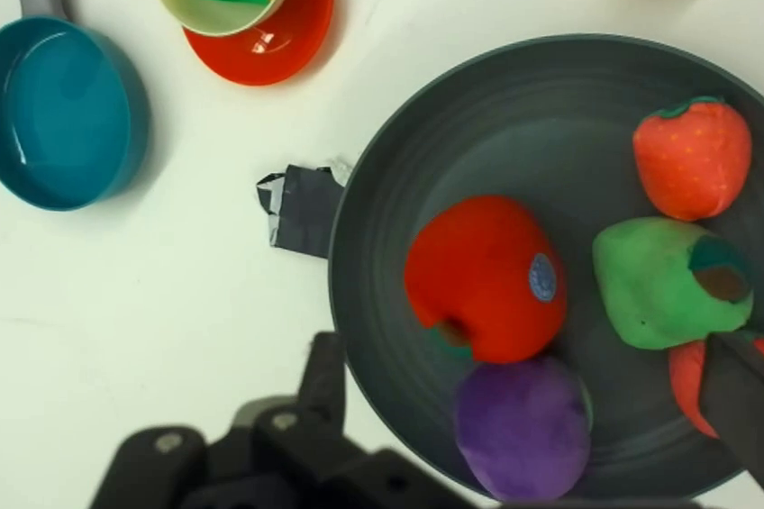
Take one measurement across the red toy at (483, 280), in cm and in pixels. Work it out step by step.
Physical size: about 8.2 cm
Endpoints: (447, 210), (525, 359)
Size in the image = sqrt((525 - 447)^2 + (359 - 210)^2) = 168 px
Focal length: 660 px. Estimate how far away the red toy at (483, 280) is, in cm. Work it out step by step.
Depth = focal length * physical size / size in the image = 660 * 8.2 / 168 = 32.2 cm
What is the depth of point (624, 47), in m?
0.30
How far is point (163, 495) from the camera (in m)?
0.10
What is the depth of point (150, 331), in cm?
44.6
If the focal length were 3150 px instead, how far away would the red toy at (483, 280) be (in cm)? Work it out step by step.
Depth = focal length * physical size / size in the image = 3150 * 8.2 / 168 = 153.7 cm
